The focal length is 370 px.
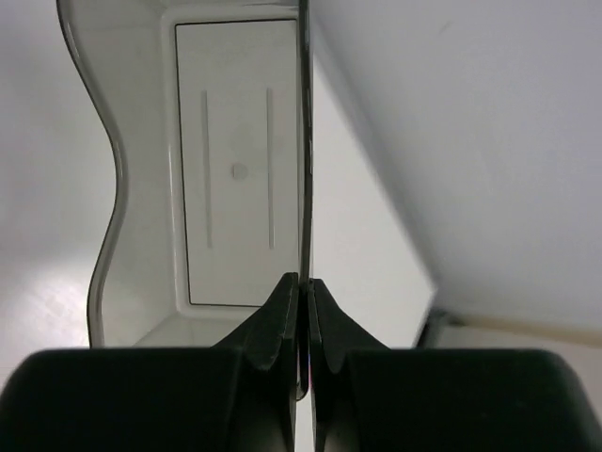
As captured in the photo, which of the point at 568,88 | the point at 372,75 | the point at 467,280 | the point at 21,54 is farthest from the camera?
the point at 467,280

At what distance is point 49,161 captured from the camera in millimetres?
262

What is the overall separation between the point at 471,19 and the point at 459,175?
9.05 inches

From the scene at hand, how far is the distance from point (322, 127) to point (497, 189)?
0.957 feet

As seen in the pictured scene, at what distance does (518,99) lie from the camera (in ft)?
1.447

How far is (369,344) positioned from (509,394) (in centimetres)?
4.8

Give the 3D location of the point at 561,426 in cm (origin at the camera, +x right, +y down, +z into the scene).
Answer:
(2.0, 1.6, 2.9)

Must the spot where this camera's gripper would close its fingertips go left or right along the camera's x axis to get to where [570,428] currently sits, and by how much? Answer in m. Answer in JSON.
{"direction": "right", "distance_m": 0.024}

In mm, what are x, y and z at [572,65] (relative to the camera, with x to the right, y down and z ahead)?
(280, -175, 388)

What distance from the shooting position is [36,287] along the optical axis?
258 mm

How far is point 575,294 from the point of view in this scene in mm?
636

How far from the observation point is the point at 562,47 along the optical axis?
14.98 inches

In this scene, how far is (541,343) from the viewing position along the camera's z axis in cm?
73.6

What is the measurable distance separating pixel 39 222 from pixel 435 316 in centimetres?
84.7

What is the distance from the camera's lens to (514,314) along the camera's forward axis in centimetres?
76.5

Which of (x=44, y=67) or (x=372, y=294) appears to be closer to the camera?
(x=44, y=67)

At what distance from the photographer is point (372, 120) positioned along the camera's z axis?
1.755 ft

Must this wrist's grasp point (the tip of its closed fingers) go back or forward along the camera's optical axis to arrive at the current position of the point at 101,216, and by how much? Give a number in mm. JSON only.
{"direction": "forward", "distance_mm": 138}

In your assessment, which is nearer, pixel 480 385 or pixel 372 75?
pixel 480 385

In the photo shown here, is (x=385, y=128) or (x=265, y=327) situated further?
(x=385, y=128)

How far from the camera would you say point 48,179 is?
10.32 inches

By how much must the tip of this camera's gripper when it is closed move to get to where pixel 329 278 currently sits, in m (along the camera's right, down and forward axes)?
(0.031, 0.040, 0.328)

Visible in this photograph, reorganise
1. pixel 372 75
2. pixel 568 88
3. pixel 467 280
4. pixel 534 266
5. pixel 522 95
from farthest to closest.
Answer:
pixel 467 280 → pixel 534 266 → pixel 372 75 → pixel 522 95 → pixel 568 88

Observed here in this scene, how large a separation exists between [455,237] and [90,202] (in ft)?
1.948

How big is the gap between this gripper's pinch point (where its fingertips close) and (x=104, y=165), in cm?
22.2

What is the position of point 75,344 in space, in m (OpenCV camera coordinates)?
(-0.175, 0.086, 0.276)

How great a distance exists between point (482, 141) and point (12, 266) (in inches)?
20.98
